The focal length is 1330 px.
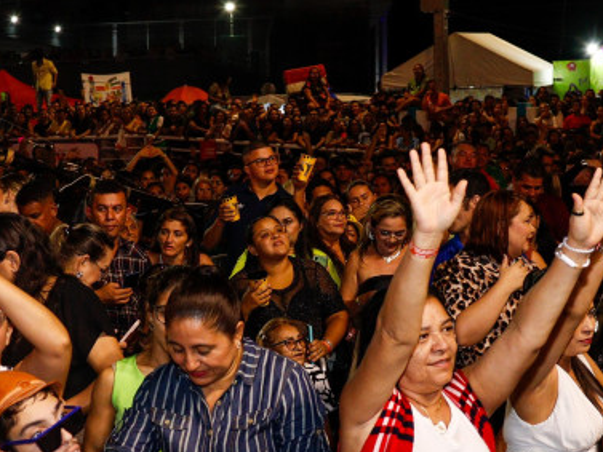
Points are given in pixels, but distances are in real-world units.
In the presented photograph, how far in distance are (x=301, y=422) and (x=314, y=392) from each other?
13 cm

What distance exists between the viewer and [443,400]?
11.9 feet

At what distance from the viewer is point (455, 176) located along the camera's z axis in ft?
26.4

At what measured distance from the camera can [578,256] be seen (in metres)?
3.55

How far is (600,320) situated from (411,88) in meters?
19.9

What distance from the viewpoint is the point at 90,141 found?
58.4 ft

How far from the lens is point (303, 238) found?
25.1 ft

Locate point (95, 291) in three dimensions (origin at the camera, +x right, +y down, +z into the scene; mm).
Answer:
(-1002, 319, 6423)

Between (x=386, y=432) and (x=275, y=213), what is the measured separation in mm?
3801

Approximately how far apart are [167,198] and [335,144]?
6795 millimetres

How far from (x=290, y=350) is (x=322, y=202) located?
2.70 m

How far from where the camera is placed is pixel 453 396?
144 inches

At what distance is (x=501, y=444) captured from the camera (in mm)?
4616

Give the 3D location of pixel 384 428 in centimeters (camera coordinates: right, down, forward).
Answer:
(21, 52, 338)

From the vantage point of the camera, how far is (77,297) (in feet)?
18.6

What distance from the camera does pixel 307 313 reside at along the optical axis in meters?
6.83

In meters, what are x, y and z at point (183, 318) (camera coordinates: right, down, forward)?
(-0.36, 0.29, 4.06)

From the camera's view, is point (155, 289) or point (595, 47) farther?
point (595, 47)

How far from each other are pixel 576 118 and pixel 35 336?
1874 centimetres
